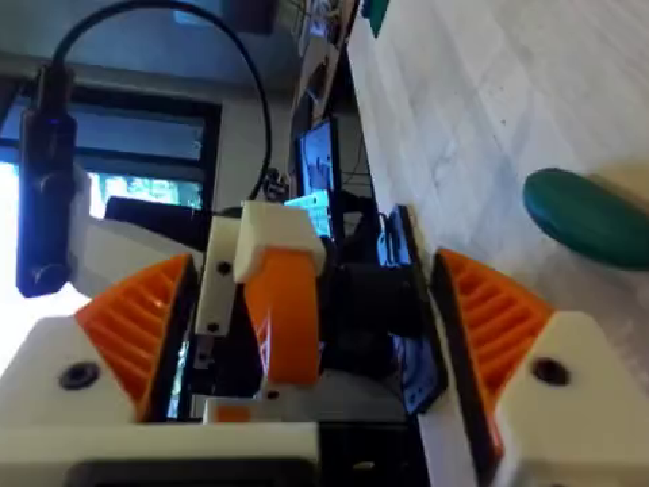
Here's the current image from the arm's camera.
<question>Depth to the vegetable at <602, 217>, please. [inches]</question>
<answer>8.6 in from the camera.</answer>
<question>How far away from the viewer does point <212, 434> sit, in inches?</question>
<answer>3.8 in or so.</answer>
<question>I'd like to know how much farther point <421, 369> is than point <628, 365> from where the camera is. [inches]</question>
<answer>7.8 in farther.</answer>
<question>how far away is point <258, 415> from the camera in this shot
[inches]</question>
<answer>That's 12.1 in.</answer>
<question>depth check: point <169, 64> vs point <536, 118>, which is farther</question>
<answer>Farther: point <169, 64></answer>
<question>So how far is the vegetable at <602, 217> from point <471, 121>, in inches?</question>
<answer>About 7.7 in, straight-line.</answer>
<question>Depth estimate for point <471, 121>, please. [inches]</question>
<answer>Roughly 15.5 in.</answer>
